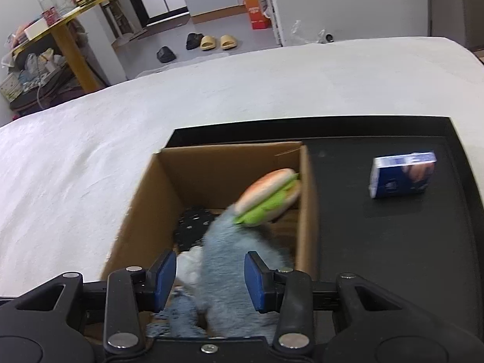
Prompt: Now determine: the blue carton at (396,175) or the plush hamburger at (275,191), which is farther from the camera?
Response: blue carton

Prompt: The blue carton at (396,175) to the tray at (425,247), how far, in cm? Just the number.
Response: 7.5

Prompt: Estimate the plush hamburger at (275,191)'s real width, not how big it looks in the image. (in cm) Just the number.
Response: 2.9

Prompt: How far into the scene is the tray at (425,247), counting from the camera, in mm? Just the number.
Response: 213

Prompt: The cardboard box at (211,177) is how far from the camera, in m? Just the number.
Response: 0.277

